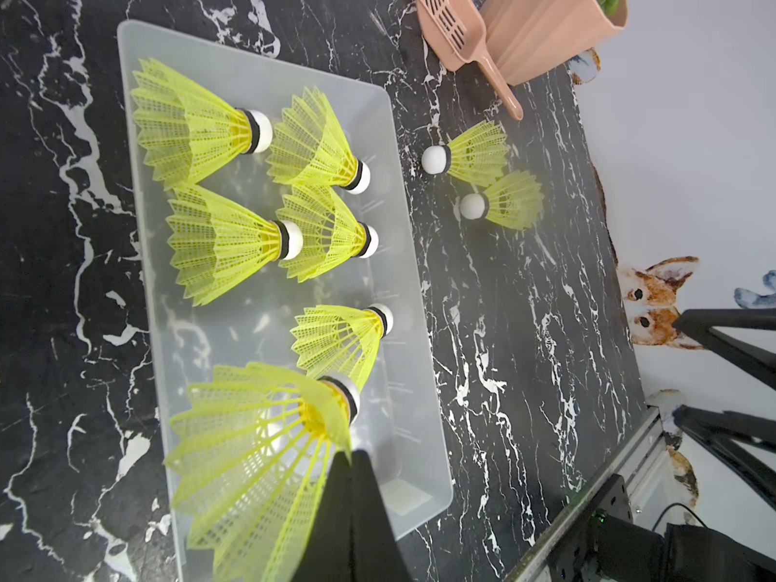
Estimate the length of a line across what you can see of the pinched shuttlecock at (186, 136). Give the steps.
Physical span ≈ 5.5 cm
Edges: (164, 183), (209, 91)
Span in the image = √((209 - 164)² + (183 - 91)²) = 102 px
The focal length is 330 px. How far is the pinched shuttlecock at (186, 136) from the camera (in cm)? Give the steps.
Distance = focal length · physical span / span in the image = 330 · 5.5 / 102 = 17.8 cm
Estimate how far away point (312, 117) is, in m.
0.218
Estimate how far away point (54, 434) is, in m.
0.168
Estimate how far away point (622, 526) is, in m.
0.385
